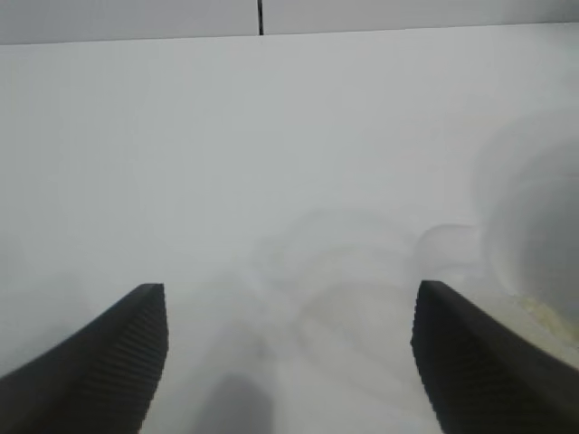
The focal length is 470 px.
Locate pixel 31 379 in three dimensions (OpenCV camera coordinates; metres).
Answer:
(-0.043, 0.028, 0.077)

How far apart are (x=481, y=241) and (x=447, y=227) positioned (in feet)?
0.062

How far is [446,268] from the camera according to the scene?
0.786 feet

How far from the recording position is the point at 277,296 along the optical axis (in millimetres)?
228

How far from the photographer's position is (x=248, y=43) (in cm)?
39.1

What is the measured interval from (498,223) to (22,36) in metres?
0.393

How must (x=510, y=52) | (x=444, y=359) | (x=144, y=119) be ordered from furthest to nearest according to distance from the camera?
(x=510, y=52), (x=144, y=119), (x=444, y=359)

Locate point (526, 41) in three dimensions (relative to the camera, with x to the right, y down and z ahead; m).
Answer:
(0.193, -0.138, 0.398)

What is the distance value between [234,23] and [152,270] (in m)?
0.249

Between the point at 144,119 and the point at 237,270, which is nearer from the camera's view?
the point at 237,270

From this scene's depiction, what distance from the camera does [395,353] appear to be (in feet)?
0.690

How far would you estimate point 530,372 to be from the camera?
0.078 metres

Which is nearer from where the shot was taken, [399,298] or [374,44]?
[399,298]

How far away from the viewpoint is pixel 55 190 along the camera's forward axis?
0.272m

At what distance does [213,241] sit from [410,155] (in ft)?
0.443

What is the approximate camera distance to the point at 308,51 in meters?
0.384

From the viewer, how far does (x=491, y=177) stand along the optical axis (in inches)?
11.13

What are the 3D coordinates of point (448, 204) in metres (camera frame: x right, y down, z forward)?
(0.087, 0.000, 0.268)

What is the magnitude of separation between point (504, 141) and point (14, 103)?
333 millimetres

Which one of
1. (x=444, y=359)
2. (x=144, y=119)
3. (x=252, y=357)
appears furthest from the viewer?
(x=144, y=119)

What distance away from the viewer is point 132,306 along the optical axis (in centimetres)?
10.4

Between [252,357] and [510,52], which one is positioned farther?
[510,52]

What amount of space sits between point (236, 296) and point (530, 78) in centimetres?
28.1
